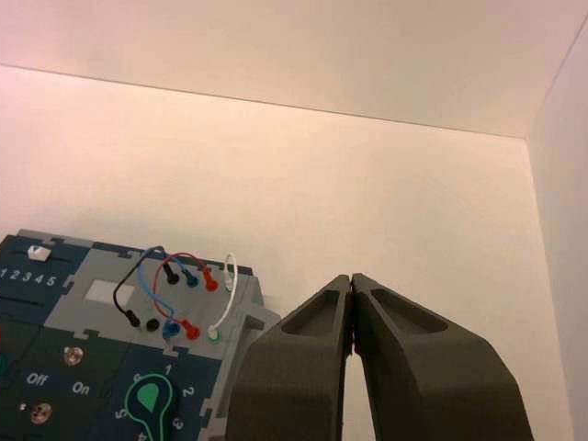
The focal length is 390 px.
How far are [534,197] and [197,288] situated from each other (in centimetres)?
55.0

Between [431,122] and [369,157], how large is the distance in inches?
5.96

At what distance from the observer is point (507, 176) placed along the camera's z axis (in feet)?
2.130

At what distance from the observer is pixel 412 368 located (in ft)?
0.236

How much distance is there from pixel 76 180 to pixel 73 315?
31.7cm

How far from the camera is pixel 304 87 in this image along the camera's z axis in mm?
741

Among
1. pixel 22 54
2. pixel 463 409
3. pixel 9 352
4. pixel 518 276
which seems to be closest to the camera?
pixel 463 409

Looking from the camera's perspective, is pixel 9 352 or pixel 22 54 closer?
pixel 9 352

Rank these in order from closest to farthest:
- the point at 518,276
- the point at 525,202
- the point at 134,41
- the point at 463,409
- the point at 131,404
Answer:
the point at 463,409 < the point at 131,404 < the point at 518,276 < the point at 525,202 < the point at 134,41

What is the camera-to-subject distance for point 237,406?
0.071 m

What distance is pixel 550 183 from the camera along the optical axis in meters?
0.576

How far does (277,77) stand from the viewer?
0.740 m

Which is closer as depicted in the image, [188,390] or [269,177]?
[188,390]

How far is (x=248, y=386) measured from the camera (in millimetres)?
72

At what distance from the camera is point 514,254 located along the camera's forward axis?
55.9 centimetres

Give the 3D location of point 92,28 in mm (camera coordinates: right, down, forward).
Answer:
(-377, -362, 765)

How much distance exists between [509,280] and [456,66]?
1.190ft

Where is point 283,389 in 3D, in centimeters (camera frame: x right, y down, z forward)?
(-0.2, 3.0, 7.1)

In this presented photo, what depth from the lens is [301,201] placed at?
63.5 centimetres

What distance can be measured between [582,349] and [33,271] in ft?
2.146

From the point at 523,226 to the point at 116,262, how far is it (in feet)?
1.916

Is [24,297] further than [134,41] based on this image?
No

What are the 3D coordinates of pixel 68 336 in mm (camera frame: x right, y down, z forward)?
(-235, 122, 430)
